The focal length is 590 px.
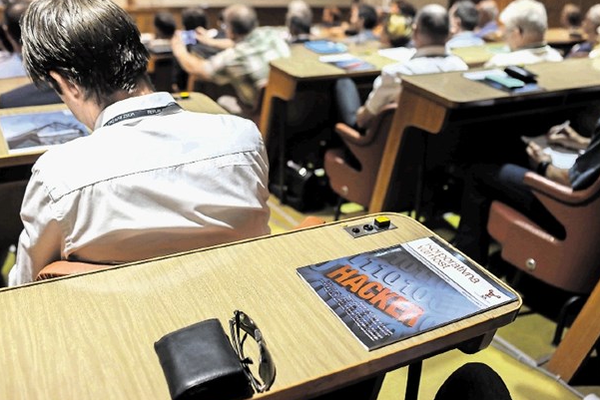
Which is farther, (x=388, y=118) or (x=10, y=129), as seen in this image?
(x=388, y=118)

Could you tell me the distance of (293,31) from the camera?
4763mm

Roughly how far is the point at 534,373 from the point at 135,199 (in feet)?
5.07

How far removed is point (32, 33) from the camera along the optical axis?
135cm

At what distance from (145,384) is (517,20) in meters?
3.15

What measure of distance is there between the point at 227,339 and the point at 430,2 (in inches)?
343

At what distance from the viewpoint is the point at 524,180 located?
2120mm

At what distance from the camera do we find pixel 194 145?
1240mm

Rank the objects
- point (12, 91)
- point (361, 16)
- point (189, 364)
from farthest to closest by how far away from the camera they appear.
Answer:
point (361, 16), point (12, 91), point (189, 364)

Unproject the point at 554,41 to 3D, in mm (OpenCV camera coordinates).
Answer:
(2358, -1470, 5462)

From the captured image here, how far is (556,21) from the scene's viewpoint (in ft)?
28.1

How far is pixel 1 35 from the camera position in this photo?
4073 millimetres

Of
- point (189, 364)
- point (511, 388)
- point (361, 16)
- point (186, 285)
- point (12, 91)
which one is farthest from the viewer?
point (361, 16)

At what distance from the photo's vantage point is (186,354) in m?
0.84

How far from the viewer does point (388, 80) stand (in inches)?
107

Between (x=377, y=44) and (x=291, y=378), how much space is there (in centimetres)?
399

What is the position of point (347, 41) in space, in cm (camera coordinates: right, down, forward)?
(38, -127, 476)

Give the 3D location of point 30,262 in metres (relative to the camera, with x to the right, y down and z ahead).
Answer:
(-0.57, 0.13, 1.27)

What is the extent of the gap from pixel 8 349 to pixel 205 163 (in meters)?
0.51

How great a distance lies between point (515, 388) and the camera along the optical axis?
197 centimetres

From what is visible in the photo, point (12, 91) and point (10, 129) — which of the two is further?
point (12, 91)

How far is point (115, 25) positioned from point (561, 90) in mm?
1817

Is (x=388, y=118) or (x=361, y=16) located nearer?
(x=388, y=118)
